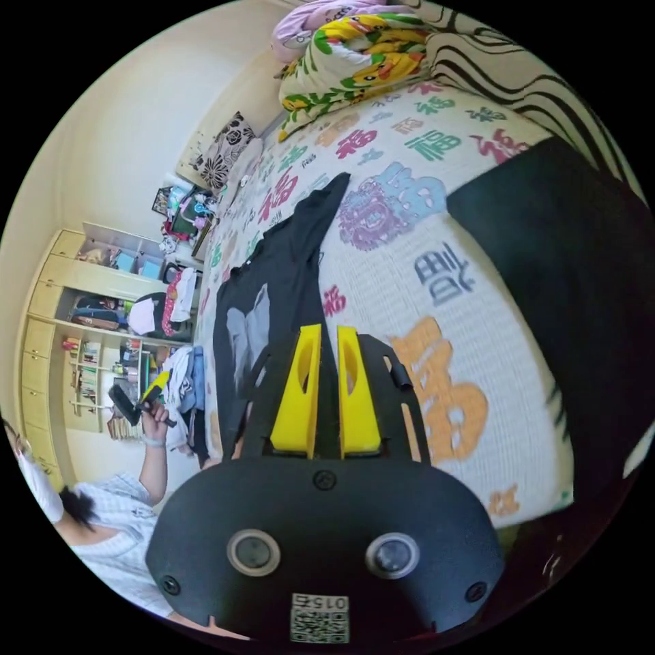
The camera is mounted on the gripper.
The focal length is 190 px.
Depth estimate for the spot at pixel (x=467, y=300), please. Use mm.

150

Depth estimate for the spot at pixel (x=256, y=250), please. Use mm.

433

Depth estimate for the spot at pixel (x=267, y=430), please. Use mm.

61

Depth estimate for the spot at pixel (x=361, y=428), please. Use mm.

63

